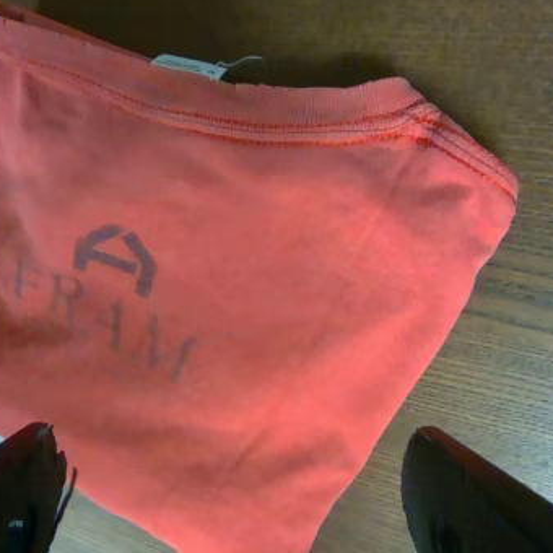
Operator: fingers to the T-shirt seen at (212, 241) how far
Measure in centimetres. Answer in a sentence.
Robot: The distance separating the T-shirt seen at (212, 241) from the fingertips is 12.9 centimetres.
